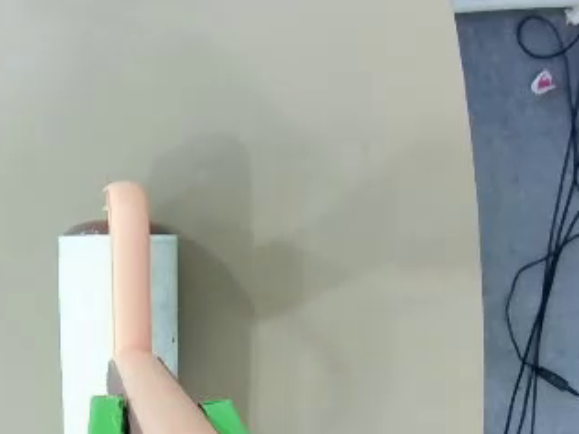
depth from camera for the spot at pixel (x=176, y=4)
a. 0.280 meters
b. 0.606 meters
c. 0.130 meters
a. 0.280 meters
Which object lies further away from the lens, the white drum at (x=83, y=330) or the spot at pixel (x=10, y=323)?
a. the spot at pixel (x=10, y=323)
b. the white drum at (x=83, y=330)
a. the spot at pixel (x=10, y=323)
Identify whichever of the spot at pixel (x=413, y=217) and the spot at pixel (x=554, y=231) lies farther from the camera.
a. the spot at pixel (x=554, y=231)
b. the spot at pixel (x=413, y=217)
a. the spot at pixel (x=554, y=231)
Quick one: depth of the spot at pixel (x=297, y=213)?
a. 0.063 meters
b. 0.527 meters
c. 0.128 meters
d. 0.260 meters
d. 0.260 meters
